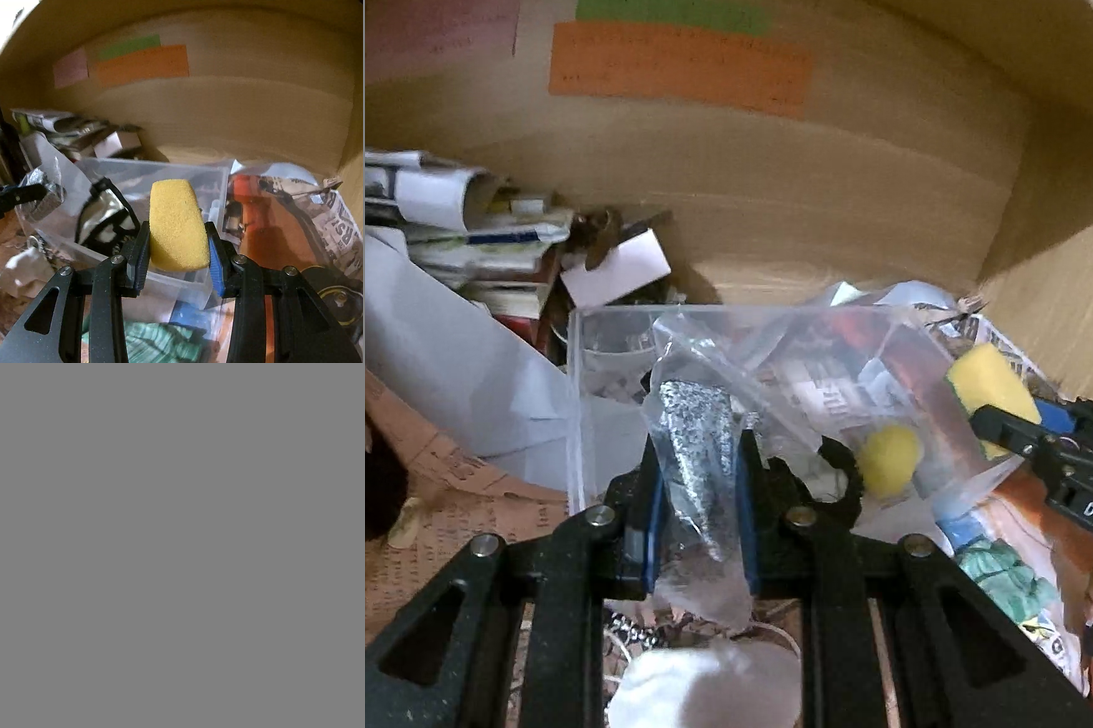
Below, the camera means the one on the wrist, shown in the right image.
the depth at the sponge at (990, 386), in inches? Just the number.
6.9
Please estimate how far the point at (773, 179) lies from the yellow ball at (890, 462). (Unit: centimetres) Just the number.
24.6
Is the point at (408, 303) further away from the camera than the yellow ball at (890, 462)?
No
